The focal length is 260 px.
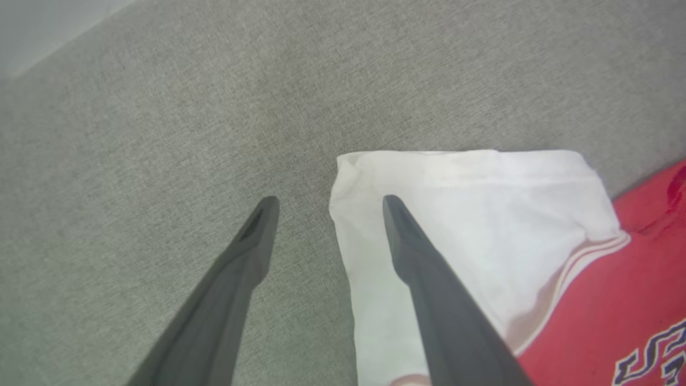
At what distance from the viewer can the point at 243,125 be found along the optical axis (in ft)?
0.47

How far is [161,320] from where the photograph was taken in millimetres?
139

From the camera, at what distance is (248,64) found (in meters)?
0.15

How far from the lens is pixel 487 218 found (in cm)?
14.4

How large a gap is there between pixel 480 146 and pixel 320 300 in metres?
0.12

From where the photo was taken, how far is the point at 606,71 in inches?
5.90

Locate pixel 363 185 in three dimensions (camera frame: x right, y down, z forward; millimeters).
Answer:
(12, 1, 143)

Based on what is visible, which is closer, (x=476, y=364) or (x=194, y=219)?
(x=476, y=364)

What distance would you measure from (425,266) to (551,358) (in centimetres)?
15.2

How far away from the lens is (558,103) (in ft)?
0.48

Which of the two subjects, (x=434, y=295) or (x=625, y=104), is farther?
(x=625, y=104)

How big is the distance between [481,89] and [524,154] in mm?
44

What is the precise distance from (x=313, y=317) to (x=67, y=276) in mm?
141

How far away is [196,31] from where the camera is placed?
0.15 m

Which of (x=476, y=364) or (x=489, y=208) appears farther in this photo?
(x=489, y=208)

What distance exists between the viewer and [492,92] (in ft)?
0.48

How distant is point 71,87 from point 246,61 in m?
0.11

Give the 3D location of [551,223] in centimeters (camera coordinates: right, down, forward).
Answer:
(11.8, 2.3, 14.5)

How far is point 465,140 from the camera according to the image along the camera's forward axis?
145mm

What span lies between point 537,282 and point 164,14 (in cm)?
26.6

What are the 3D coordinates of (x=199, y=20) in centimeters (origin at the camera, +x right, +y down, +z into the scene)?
(-8.2, -9.5, 14.9)
